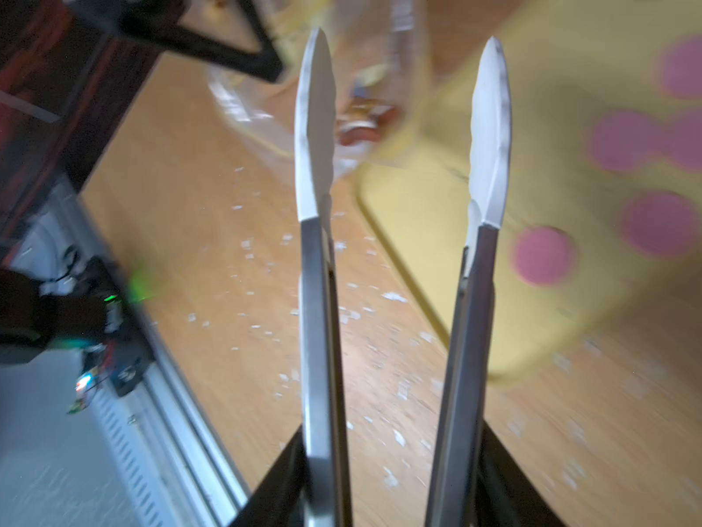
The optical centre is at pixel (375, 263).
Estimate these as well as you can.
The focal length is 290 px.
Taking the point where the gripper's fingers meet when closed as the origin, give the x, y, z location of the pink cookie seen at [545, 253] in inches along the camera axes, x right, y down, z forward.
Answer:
[4.7, -2.2, 5.1]
